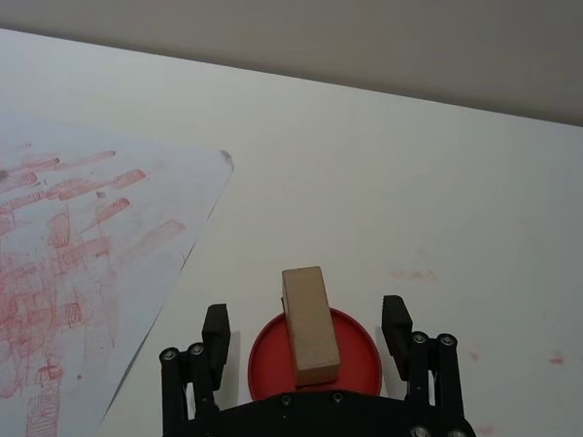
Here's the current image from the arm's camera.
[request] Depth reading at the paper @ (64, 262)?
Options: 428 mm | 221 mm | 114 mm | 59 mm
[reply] 221 mm
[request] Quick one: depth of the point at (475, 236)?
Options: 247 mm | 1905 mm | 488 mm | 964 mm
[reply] 247 mm
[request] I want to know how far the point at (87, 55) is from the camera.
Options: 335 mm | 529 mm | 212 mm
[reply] 335 mm
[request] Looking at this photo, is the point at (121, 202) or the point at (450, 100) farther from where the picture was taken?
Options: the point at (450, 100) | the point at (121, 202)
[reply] the point at (450, 100)
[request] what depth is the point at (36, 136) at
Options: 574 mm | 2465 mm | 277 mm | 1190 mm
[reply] 277 mm
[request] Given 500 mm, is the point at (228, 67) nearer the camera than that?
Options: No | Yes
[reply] Yes
